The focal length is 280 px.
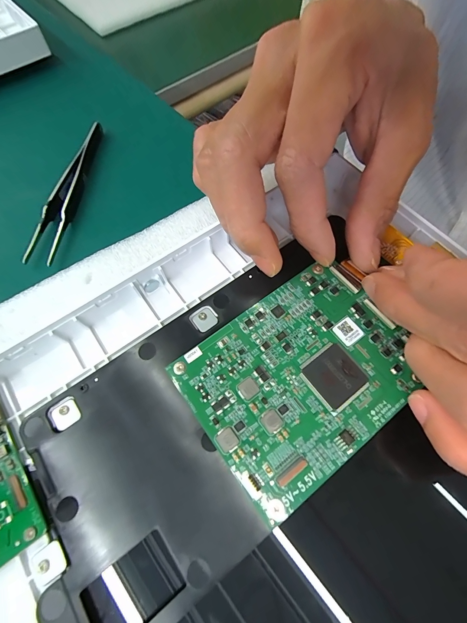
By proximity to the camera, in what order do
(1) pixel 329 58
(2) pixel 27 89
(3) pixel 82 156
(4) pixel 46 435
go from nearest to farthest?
(1) pixel 329 58
(4) pixel 46 435
(3) pixel 82 156
(2) pixel 27 89

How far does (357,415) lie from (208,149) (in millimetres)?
124

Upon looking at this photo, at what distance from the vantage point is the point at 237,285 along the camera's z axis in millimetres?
139

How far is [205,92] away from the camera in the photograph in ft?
1.060

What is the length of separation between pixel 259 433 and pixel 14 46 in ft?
1.082

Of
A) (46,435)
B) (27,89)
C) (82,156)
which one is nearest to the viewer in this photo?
(46,435)

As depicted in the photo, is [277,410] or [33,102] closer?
[277,410]

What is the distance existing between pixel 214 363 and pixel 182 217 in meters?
0.093

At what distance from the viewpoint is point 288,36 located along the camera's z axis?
10.3cm

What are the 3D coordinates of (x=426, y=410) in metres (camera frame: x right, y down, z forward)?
(0.068, 0.035, 0.099)

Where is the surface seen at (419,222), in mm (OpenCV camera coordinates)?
(92, -44, 140)

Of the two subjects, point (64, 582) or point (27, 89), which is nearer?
point (64, 582)

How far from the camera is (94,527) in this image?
0.100m

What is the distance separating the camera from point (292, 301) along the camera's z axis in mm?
130

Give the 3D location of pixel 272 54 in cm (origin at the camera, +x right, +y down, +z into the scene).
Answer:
(1.4, -9.6, 10.5)

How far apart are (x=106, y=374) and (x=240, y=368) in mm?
58

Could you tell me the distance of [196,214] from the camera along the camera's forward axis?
166 mm

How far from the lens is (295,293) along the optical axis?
0.131 metres

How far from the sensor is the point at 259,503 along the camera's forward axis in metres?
0.100

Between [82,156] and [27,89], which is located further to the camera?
[27,89]

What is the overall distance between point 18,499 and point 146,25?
489 millimetres

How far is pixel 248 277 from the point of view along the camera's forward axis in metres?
0.140

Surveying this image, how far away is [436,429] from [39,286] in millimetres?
186
